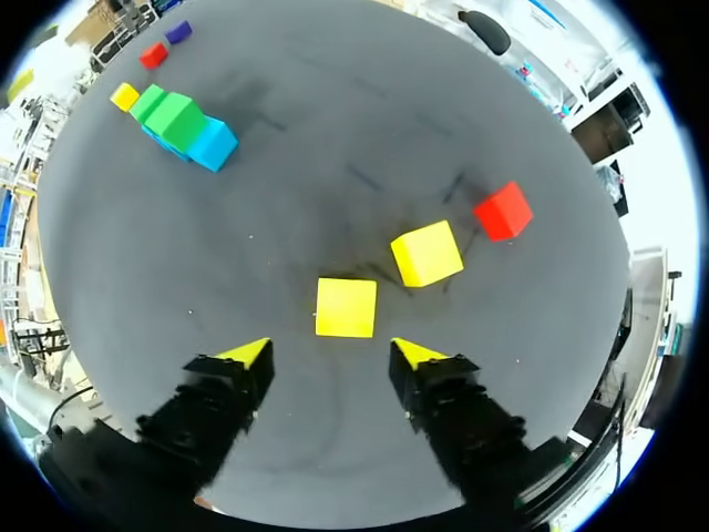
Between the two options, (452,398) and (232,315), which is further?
(232,315)

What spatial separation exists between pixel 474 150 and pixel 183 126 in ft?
0.731

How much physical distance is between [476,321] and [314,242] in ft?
0.434

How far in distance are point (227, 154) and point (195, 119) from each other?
1.68 inches

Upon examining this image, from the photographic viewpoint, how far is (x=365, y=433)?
139 millimetres

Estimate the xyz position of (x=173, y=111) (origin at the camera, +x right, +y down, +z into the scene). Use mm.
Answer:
(-105, -93, 98)

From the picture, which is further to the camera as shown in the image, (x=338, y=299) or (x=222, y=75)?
(x=222, y=75)

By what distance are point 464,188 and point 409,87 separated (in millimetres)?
109

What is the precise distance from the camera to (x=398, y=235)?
0.501 feet

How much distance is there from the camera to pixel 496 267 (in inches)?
5.99

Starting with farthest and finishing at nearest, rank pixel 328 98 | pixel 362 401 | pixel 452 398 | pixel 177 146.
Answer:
pixel 328 98 > pixel 362 401 > pixel 177 146 > pixel 452 398

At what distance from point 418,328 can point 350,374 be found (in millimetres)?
55

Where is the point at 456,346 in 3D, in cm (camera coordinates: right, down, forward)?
(8.6, 6.4, 14.6)

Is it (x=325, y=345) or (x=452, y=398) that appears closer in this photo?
(x=452, y=398)

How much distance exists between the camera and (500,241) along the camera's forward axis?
154 millimetres

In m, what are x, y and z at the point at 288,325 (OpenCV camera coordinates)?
(-0.033, 0.044, 0.146)

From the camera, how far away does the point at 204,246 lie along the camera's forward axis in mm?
150

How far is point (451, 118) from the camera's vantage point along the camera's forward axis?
0.164m

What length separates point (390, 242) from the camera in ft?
0.499

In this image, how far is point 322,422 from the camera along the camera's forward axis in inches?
5.51

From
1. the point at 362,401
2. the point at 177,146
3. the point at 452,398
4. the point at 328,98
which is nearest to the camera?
the point at 452,398

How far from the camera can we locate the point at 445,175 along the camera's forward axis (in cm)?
15.8

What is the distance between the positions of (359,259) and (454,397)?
0.343ft
